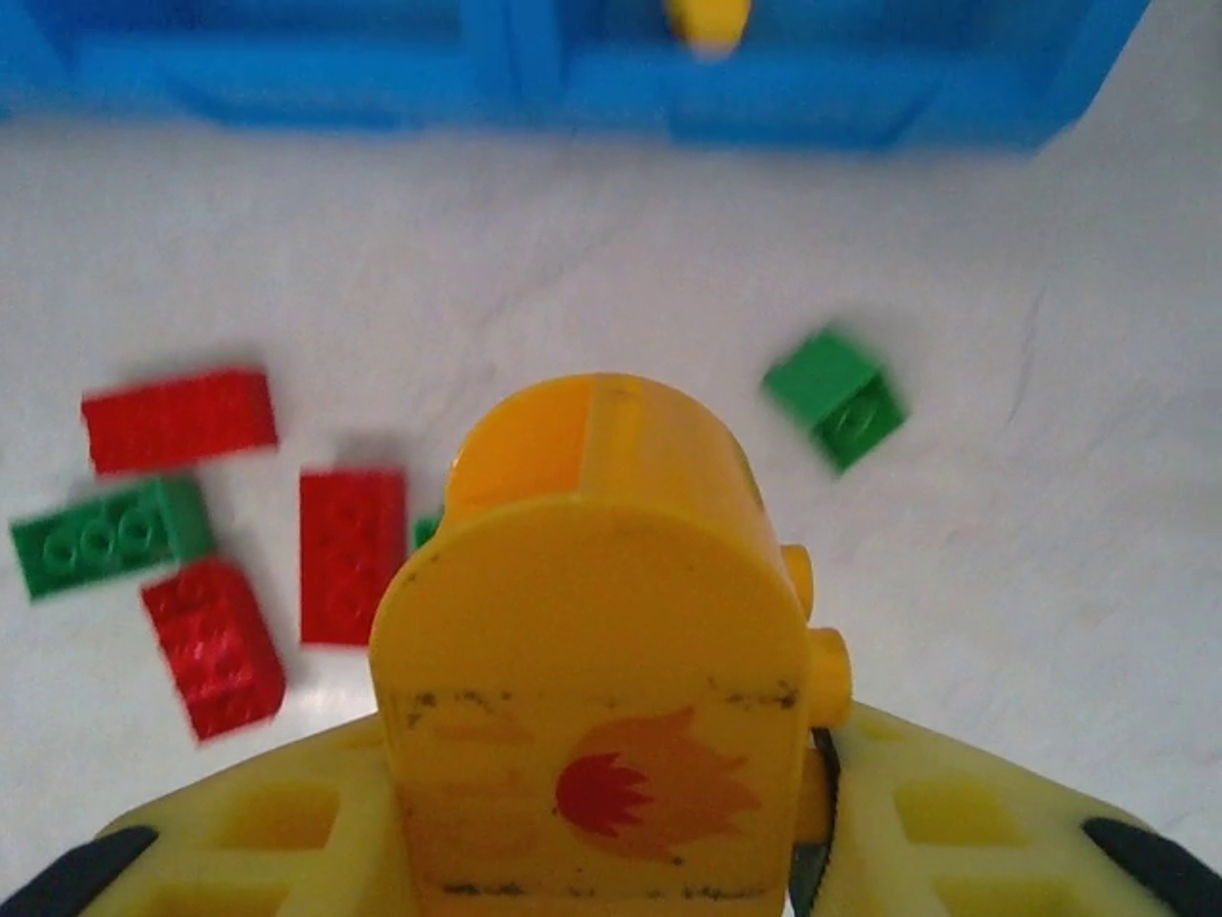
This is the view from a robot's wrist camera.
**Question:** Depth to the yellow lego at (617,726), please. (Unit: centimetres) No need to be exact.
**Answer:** 7 centimetres

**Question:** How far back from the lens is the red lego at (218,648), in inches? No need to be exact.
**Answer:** 11 inches

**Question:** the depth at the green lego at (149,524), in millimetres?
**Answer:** 272 millimetres

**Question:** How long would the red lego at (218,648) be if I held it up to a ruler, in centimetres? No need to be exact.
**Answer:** 6 centimetres

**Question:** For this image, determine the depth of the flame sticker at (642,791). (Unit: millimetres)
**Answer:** 68 millimetres

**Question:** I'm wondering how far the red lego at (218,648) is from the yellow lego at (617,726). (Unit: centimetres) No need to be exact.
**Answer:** 26 centimetres

